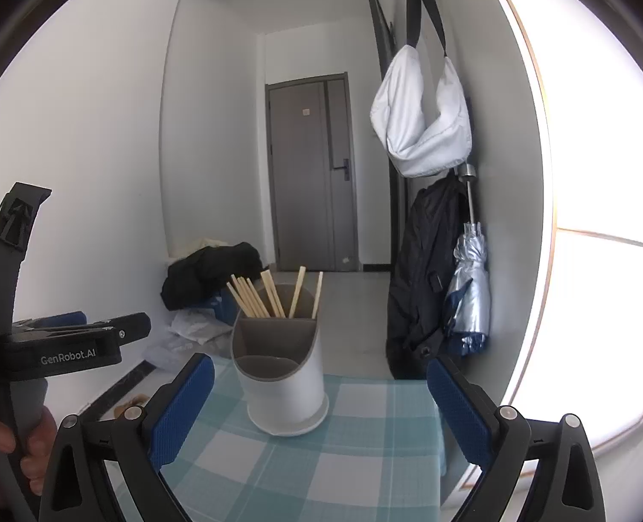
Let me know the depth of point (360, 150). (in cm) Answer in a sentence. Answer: In camera coordinates, point (360, 150) has a depth of 230.9 cm.
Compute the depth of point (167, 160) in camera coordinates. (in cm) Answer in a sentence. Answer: The camera sees point (167, 160) at a depth of 122.0 cm.
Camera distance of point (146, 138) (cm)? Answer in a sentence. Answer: From the lens, point (146, 138) is about 102.5 cm away.
